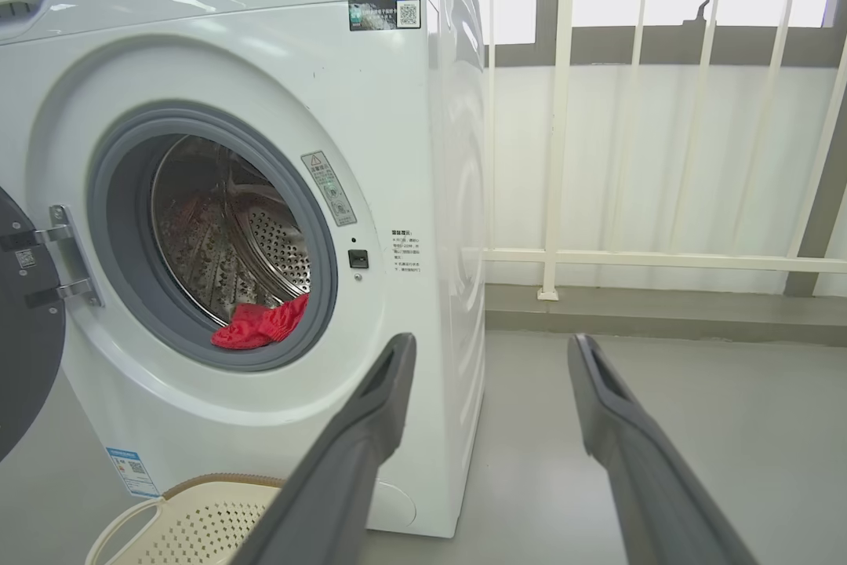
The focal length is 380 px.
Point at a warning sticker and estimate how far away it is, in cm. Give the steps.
Location: (318, 165)
Endpoints: (311, 153), (349, 224)
Size in the image = √((349 − 311)² + (224 − 153)²) = 81 px
True size ≈ 8.3 cm
Depth = focal length × true size / size in the image = 380 × 8.3 / 81 = 38.9 cm
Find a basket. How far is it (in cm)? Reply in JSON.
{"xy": [209, 511], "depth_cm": 54.6}
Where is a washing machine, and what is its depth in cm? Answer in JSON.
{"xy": [230, 142], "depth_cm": 40.6}
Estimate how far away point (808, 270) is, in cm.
120.0
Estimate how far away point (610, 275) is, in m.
1.363
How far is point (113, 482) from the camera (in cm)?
70.2
